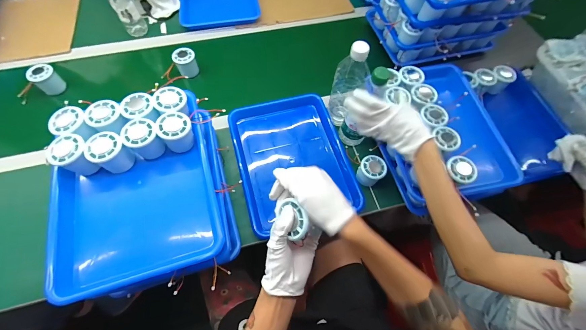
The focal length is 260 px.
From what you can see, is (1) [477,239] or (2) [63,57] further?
(2) [63,57]

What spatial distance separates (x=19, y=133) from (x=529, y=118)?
5.087 ft

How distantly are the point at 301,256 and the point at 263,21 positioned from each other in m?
0.773

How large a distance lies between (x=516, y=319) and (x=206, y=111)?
81.9 centimetres

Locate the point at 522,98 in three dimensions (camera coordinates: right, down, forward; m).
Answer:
(0.662, -0.191, 0.746)

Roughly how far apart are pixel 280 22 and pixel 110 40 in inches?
21.89

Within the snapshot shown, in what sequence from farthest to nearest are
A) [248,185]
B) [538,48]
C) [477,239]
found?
[538,48]
[248,185]
[477,239]

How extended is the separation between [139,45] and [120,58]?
0.435 meters

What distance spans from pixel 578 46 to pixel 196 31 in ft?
3.599

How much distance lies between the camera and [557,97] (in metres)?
0.675

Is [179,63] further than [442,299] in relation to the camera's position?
Yes

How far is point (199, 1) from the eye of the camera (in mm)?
893

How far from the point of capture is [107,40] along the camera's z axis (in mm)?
842

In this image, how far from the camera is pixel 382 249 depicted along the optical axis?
329 millimetres

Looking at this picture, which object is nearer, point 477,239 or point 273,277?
point 273,277

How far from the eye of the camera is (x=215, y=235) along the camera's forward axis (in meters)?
0.419

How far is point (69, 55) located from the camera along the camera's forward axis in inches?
30.67

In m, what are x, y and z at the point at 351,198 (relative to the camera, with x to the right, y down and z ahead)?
(0.132, 0.077, 0.590)

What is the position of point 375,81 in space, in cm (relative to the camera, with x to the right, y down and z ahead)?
(15.0, -15.1, 46.8)

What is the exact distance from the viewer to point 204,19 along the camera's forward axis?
2.798ft

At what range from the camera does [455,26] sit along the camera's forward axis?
67.0cm

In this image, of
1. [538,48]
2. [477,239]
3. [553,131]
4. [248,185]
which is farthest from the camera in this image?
[538,48]

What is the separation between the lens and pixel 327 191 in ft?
1.073
